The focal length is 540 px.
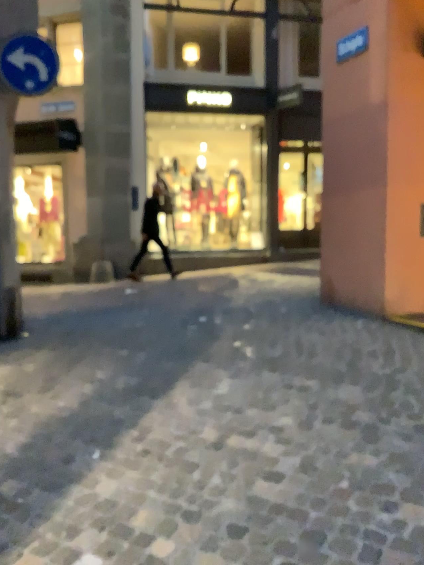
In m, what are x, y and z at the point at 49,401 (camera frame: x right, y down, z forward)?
(-1.01, 0.74, 3.35)

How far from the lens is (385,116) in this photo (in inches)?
183

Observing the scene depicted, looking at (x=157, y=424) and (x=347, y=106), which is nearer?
(x=157, y=424)

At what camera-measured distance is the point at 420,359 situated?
12.1 feet

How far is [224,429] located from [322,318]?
2227 mm

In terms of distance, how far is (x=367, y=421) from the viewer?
2.80 m

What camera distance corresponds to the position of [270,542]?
1.93m

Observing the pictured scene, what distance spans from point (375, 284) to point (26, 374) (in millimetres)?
3035

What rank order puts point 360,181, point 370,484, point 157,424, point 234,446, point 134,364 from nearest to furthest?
point 370,484
point 234,446
point 157,424
point 134,364
point 360,181

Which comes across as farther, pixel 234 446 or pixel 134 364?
pixel 134 364

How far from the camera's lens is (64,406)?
10.7 feet

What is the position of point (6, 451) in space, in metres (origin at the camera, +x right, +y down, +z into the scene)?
(-1.04, 0.86, 2.74)

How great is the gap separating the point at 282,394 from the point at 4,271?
287cm

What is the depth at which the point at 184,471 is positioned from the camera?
2424mm

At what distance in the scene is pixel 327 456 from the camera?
247cm

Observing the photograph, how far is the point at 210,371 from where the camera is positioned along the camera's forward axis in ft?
12.1

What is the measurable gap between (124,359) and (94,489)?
5.83 ft

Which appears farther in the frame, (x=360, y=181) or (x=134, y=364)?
(x=360, y=181)

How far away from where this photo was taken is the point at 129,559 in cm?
189

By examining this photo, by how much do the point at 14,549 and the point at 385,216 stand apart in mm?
3922

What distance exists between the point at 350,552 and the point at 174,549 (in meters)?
0.61

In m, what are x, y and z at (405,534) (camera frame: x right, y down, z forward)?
(0.68, 0.89, 1.92)

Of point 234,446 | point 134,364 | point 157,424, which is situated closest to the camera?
point 234,446
